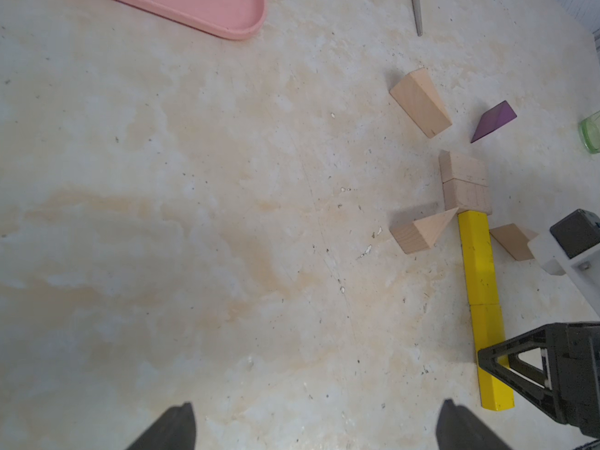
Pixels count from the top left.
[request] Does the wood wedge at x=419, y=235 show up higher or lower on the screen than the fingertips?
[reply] higher
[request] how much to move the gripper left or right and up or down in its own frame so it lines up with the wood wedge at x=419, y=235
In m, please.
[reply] right: 0.096 m / down: 0.028 m
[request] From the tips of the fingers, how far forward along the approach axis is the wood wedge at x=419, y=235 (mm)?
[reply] roughly 163 mm
